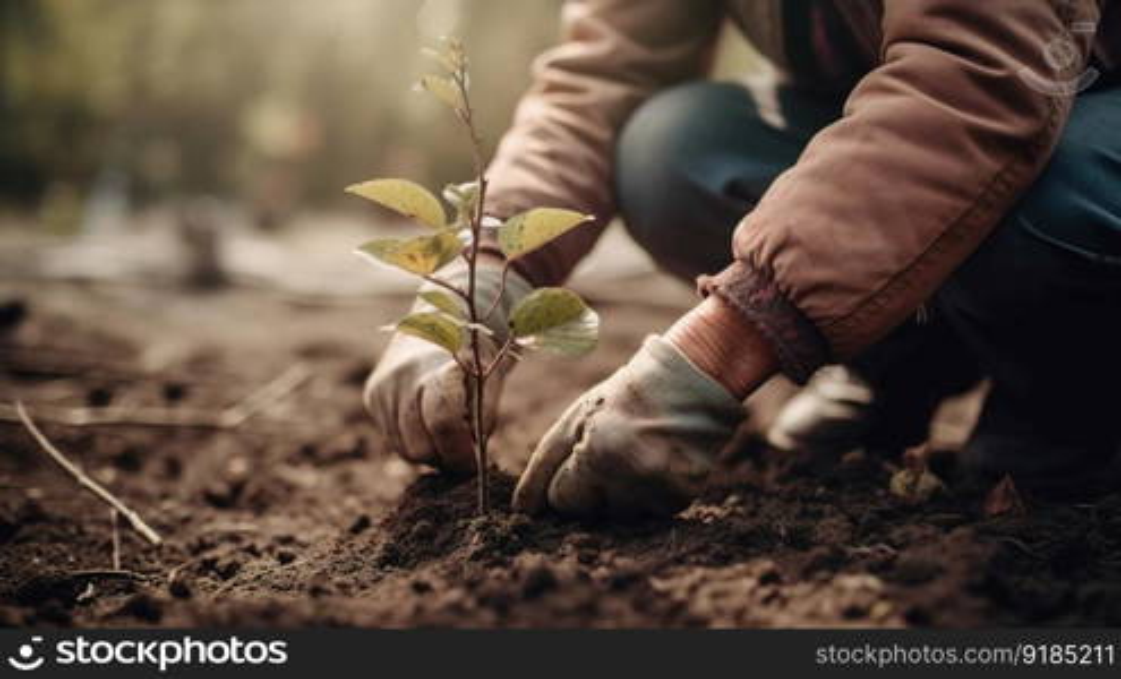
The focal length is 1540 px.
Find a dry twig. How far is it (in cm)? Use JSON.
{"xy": [87, 478], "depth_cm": 131.9}
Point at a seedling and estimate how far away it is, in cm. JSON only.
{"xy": [465, 243], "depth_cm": 101.1}
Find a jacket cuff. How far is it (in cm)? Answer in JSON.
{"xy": [771, 317], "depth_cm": 101.9}
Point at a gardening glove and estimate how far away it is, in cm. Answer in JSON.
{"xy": [632, 442], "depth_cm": 101.3}
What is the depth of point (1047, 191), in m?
1.082
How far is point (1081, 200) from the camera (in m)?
1.080
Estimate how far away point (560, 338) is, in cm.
100.6
